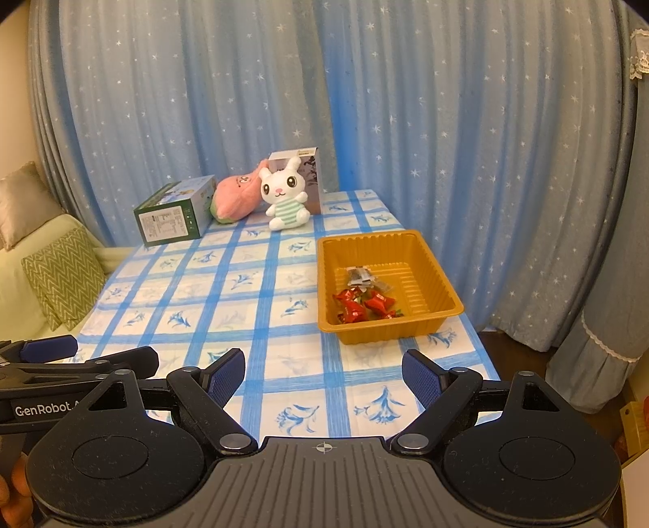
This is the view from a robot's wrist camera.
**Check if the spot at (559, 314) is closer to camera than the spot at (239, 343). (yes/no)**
No.

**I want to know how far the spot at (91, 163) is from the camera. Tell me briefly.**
Somewhere near 114.1 centimetres.

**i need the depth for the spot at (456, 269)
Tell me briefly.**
117.3 centimetres from the camera.

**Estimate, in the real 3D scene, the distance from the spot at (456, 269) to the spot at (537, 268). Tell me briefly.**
Estimated: 39.9 centimetres.

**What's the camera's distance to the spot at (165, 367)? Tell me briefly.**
Estimated at 45.7 centimetres.

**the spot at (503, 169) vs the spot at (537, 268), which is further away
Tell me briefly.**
The spot at (537, 268), I'd say.

